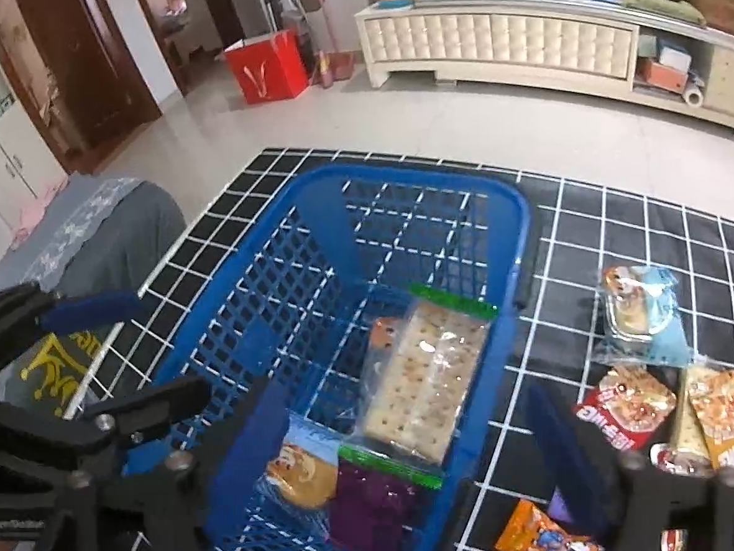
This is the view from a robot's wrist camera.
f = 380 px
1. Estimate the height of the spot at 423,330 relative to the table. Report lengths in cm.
5.1
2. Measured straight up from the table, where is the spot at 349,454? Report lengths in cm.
4.9
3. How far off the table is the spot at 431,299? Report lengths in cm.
4.9
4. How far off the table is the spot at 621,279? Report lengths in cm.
3.8
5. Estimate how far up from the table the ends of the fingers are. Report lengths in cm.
16.0
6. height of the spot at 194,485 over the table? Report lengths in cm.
21.7
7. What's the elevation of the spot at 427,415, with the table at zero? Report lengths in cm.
4.6
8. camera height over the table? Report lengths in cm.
28.3
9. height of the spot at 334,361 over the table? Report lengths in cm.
0.0
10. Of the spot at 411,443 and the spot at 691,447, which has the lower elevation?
spot at 691,447
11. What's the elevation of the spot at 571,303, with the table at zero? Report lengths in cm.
0.0
